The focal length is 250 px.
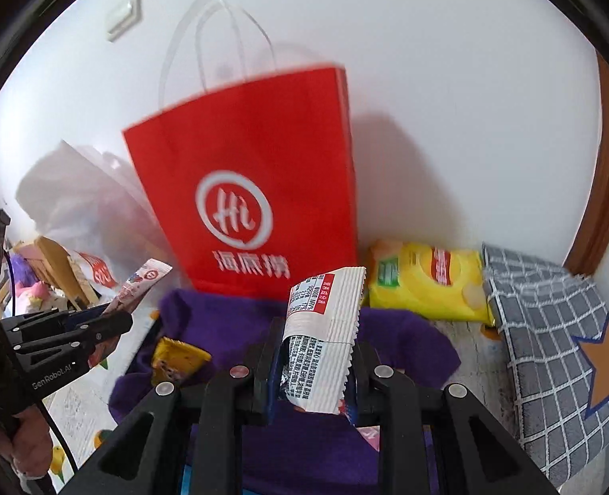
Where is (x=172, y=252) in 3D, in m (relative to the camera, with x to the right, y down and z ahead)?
(-0.200, 0.006, 0.335)

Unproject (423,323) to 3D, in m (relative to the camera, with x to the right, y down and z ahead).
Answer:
(0.127, 0.080, 0.231)

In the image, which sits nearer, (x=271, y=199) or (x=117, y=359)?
(x=271, y=199)

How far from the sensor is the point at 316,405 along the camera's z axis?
74 millimetres

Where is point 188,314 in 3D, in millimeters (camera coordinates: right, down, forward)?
(-169, 95, 319)

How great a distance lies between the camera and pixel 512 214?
27.6 centimetres

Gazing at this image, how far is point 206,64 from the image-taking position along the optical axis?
24.6 centimetres

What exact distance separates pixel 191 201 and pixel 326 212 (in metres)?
0.139

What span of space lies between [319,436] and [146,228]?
0.344 m

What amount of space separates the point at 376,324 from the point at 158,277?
22.6cm

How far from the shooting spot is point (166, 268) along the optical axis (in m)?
0.194

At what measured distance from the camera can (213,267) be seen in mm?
290

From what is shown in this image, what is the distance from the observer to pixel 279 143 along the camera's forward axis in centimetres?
17.3

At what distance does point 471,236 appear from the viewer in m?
0.315

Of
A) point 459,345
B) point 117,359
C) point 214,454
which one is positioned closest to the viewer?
point 214,454

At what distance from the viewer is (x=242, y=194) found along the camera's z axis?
0.212m

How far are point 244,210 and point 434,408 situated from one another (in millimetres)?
210

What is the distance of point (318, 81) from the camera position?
0.135 meters

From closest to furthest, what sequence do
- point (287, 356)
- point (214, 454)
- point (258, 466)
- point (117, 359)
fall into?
point (214, 454) → point (287, 356) → point (258, 466) → point (117, 359)

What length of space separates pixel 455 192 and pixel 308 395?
322 mm

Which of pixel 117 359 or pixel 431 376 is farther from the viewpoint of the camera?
pixel 117 359

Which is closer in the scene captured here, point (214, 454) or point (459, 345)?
point (214, 454)
